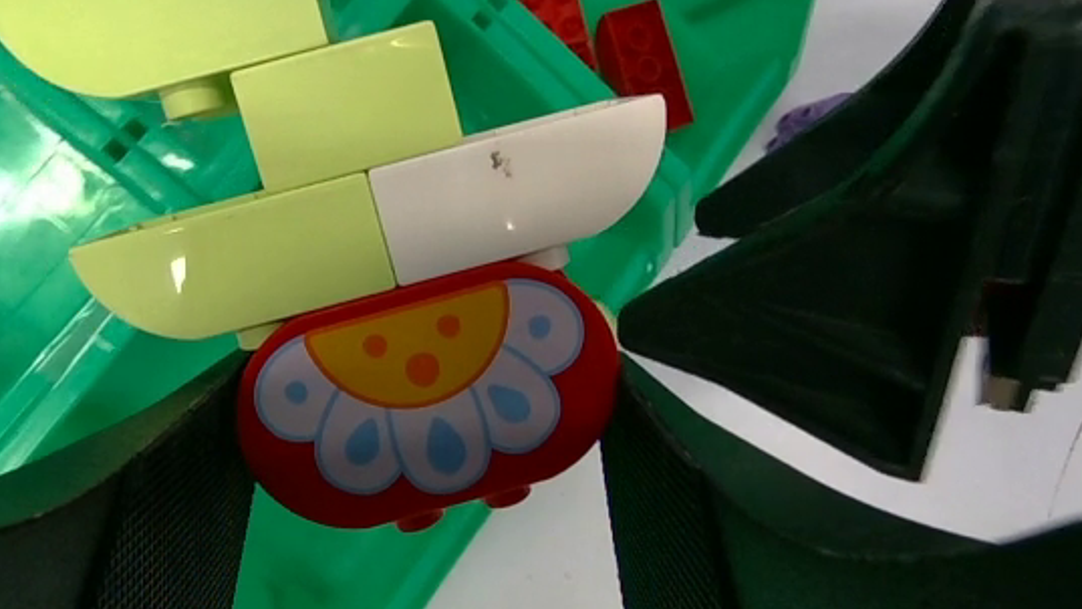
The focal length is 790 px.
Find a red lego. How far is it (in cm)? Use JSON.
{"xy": [635, 49], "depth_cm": 38.1}
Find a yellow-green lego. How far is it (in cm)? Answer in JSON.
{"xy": [367, 101], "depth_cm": 11.8}
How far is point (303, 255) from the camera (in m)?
0.122
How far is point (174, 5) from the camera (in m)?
0.114
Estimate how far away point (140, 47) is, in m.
0.115
